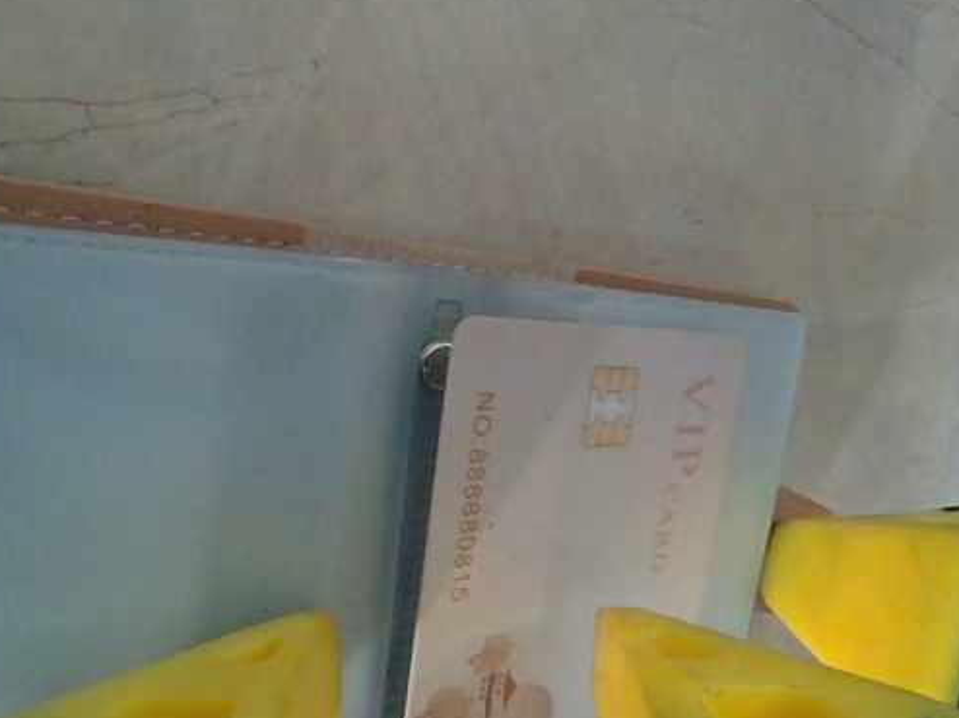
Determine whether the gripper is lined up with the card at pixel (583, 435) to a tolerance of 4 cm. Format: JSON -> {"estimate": true}
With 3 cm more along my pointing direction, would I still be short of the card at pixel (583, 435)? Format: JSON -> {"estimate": false}
